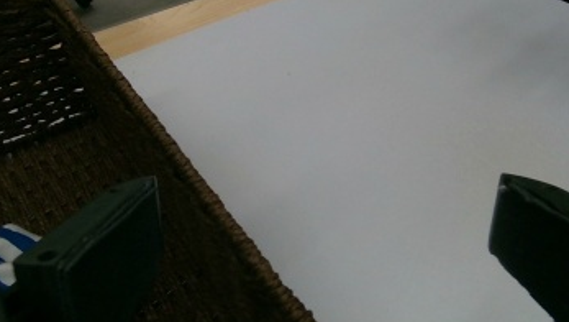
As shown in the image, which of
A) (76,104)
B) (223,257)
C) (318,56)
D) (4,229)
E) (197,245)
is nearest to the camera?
(223,257)

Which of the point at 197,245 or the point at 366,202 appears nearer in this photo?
the point at 197,245

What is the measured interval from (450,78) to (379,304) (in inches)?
10.62

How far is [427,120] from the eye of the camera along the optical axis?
1.122ft

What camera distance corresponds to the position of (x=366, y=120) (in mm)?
338

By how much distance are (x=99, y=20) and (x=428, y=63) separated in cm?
152.0

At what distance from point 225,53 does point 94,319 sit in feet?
1.194

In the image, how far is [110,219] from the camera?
0.070 metres

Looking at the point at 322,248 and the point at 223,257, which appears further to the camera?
the point at 322,248

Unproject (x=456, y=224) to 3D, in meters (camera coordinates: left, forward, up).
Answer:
(-0.133, 0.271, -0.049)

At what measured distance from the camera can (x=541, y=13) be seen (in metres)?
0.487

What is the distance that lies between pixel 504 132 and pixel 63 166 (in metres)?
0.389

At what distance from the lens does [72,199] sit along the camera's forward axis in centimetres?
26.0

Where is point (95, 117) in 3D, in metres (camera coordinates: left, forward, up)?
(0.163, 0.310, 0.038)

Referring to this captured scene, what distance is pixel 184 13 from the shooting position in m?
0.471

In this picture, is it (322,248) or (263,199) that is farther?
(263,199)

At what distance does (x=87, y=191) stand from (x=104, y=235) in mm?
230

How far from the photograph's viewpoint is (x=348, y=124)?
0.334m

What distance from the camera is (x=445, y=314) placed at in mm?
227

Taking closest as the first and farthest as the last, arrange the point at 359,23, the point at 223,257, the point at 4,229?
the point at 223,257 < the point at 4,229 < the point at 359,23

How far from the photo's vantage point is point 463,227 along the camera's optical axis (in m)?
0.269

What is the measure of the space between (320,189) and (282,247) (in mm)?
59

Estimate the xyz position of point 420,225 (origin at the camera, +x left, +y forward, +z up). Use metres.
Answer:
(-0.104, 0.269, -0.049)
